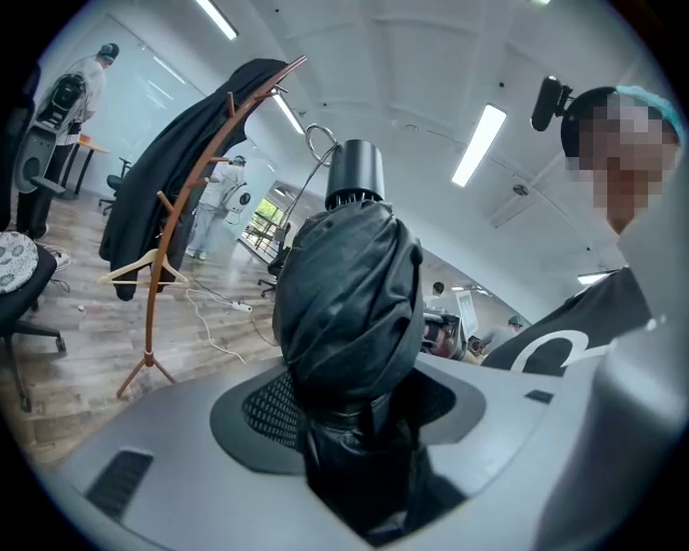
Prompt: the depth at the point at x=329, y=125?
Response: The depth is 294.6cm.

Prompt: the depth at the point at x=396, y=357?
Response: The depth is 7.9cm.

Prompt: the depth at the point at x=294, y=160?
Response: The depth is 368.9cm.

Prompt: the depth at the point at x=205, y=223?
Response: The depth is 180.4cm.

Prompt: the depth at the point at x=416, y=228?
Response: The depth is 304.8cm.

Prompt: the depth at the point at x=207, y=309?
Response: The depth is 131.7cm.

